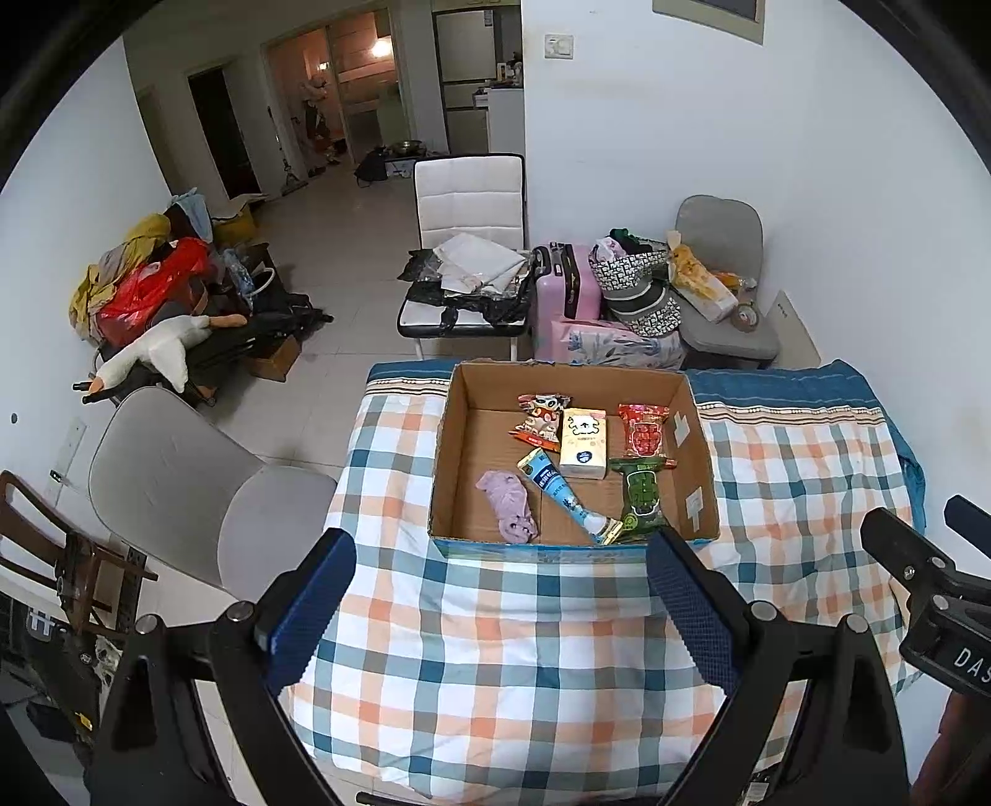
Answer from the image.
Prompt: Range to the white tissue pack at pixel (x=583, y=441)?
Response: 52 centimetres

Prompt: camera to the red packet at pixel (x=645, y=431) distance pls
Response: 54 centimetres

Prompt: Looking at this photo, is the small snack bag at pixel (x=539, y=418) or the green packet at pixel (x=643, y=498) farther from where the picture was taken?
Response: the small snack bag

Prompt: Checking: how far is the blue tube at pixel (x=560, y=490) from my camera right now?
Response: 51 centimetres

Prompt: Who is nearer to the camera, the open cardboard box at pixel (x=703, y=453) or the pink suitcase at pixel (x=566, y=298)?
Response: the open cardboard box

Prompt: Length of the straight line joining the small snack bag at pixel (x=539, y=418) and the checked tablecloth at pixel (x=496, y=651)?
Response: 32 centimetres

